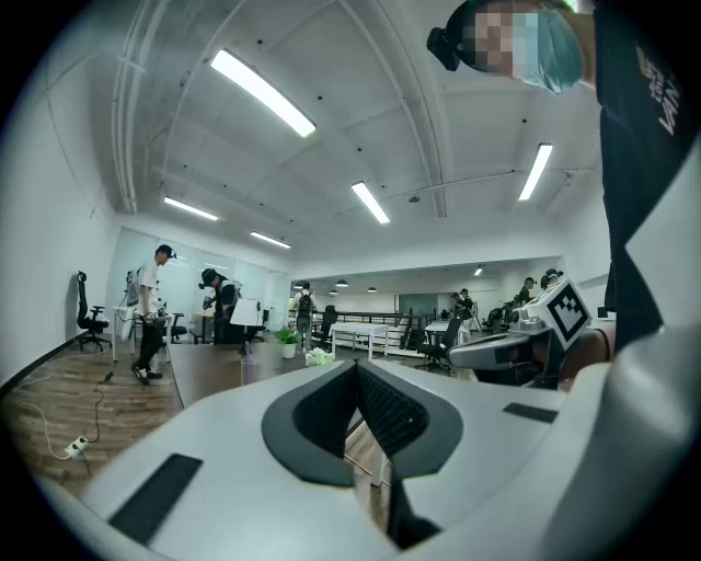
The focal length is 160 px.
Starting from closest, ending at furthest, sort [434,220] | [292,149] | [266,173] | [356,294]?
[292,149], [266,173], [434,220], [356,294]

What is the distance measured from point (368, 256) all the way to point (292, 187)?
2.52 meters

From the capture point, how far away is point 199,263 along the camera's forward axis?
338.5 cm

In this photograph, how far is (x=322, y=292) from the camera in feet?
19.30

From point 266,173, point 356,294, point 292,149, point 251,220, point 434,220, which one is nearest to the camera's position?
point 292,149

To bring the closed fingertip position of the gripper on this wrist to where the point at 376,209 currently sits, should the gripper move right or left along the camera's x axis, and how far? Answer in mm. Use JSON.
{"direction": "right", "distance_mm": 413}

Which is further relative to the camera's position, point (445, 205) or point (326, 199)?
point (326, 199)

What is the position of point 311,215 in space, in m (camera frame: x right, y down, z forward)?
(-1.137, -1.826, 4.435)

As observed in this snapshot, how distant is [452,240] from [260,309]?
3.93 m

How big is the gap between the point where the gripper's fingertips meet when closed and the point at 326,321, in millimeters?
4072

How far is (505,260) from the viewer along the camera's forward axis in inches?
109.45

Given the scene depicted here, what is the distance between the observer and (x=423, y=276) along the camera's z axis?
4874mm

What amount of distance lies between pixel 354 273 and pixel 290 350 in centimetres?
355.5

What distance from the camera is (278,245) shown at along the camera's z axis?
17.979ft

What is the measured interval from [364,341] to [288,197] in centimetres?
437.7

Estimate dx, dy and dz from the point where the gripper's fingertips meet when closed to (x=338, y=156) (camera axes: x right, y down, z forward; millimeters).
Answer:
(-235, -2239, 2411)

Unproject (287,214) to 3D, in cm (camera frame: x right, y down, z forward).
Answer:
(-184.4, -188.3, 439.1)

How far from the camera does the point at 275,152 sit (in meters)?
2.40

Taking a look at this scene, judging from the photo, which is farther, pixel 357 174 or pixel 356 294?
pixel 356 294

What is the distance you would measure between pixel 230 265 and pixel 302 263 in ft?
7.50

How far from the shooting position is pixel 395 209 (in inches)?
148.24

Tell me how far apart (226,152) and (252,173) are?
2.306ft

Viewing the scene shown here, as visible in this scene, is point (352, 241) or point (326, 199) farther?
point (352, 241)

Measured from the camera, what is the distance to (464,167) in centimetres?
228.4

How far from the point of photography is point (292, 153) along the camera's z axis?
8.065ft

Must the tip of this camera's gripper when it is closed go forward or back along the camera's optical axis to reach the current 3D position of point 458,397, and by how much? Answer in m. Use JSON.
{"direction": "back", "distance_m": 0.061}

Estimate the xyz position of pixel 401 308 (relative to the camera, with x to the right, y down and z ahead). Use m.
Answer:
(1.552, 0.901, 5.027)
